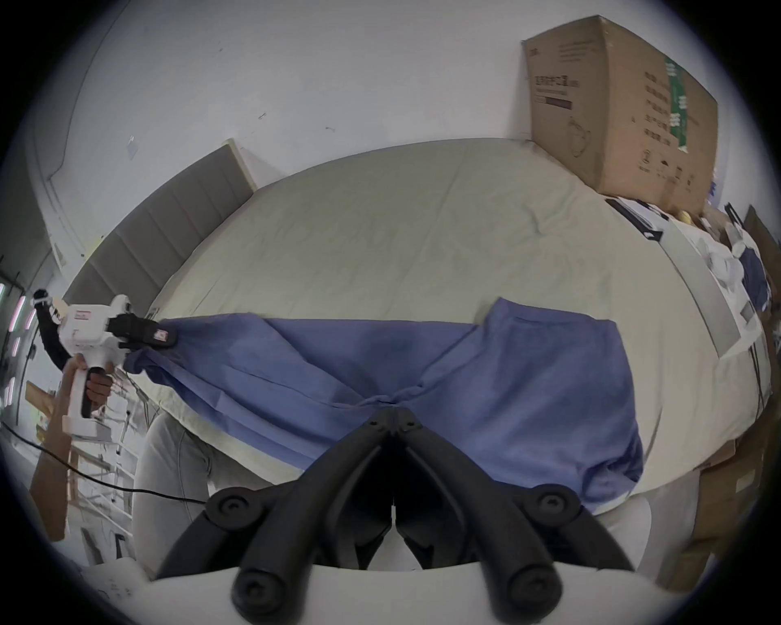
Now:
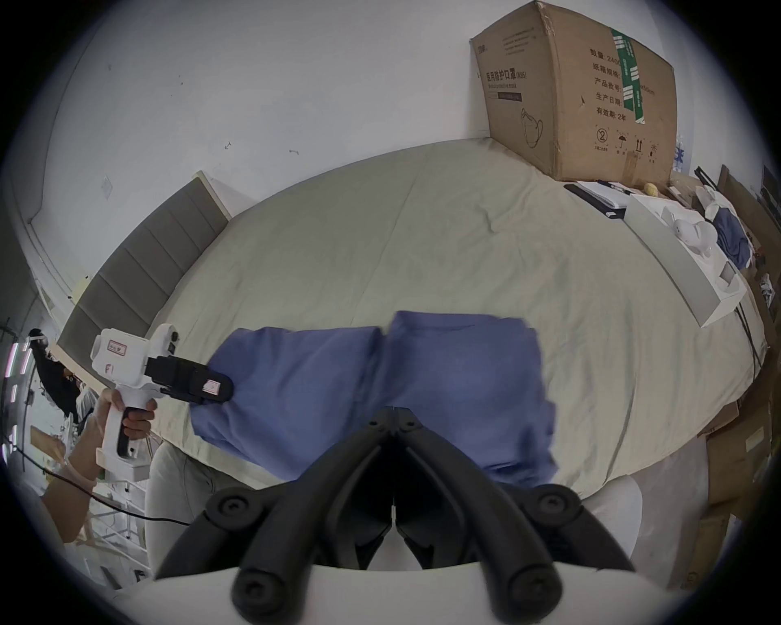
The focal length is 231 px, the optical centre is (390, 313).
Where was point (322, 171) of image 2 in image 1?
[357, 152]
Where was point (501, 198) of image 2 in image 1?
[546, 201]
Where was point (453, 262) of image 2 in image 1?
[500, 258]
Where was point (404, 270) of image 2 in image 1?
[448, 259]
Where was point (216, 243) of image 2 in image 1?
[240, 213]
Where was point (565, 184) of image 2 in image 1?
[606, 199]
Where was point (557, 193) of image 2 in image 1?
[600, 205]
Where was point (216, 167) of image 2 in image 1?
[247, 136]
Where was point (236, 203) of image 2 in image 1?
[264, 175]
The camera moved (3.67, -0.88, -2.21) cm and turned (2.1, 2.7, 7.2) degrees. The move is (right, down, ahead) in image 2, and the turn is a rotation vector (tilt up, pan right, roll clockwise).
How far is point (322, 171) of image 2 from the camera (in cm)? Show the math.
Same point in image 1: (357, 152)
Lens distortion: too large to triangulate
Depth ≈ 97.8 cm
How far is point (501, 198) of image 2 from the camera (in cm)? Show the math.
Same point in image 1: (546, 201)
Lens distortion: too large to triangulate
Depth ≈ 40.8 cm
